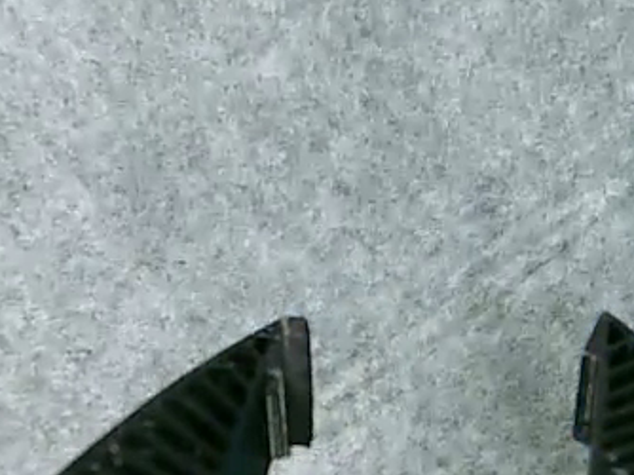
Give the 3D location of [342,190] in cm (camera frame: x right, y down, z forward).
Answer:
(0.6, -1.1, 20.1)

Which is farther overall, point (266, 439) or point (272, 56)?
point (272, 56)

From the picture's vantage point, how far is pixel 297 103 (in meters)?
0.20

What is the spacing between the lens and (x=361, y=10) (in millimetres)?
196

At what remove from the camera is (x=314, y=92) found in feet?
0.65

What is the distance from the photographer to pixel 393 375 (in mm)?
206

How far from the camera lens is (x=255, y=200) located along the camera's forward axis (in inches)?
8.00

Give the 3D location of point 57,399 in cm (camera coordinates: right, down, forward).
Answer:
(-6.3, 3.9, 21.4)

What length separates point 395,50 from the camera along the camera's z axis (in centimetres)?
19.7

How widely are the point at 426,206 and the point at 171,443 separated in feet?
0.36

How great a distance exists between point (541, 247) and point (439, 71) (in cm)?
4.7

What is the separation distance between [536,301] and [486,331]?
0.01 meters

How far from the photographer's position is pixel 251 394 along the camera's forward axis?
11.5 centimetres

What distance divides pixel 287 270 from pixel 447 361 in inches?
1.71

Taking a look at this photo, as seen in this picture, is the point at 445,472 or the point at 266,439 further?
the point at 445,472

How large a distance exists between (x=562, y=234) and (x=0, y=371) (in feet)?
0.46

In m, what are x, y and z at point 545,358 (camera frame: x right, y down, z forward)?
(0.054, 0.028, 0.203)

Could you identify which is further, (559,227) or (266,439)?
(559,227)

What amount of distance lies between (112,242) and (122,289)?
0.038ft

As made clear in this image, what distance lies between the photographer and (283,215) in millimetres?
203

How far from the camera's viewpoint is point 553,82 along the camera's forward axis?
0.20 m
